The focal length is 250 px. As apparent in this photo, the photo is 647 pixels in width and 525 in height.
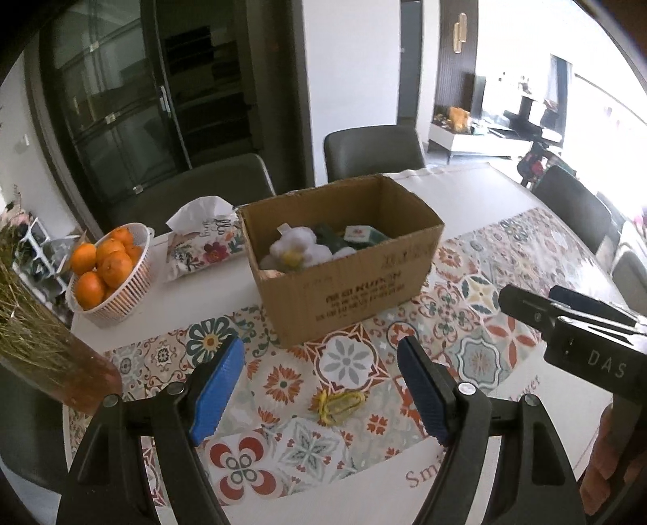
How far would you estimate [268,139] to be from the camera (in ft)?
4.610

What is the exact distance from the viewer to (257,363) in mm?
332

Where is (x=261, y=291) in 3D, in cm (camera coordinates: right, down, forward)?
(-5.7, 1.6, 23.6)

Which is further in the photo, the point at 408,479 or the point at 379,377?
the point at 379,377

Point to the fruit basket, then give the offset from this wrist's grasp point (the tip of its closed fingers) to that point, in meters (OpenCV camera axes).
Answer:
(121,282), offset (-0.358, -0.020, 0.210)

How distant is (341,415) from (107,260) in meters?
0.463

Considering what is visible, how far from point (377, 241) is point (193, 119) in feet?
9.986

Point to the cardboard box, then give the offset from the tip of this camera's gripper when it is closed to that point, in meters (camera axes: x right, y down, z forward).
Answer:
[344, 282], offset (0.026, -0.026, 0.140)

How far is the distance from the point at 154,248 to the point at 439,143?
2797 millimetres

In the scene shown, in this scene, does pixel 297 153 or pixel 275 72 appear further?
pixel 297 153

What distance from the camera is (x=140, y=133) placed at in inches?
37.00

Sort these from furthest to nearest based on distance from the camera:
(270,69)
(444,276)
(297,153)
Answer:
(297,153), (270,69), (444,276)

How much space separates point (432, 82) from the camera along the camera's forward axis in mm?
1886

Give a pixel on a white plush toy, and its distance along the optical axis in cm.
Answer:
[297, 250], 33.3 cm

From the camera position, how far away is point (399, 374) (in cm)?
31.1

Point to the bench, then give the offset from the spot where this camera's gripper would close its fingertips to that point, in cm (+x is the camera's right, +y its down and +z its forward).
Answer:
(464,194), offset (41.1, -26.5, 46.6)

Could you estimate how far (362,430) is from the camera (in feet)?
0.871

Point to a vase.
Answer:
(72, 375)

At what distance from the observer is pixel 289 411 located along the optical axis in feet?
0.938

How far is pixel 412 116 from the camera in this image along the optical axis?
2.479 meters

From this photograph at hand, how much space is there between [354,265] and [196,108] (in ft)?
10.201

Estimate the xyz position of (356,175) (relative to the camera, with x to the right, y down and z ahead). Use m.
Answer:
(0.105, -0.289, 0.675)
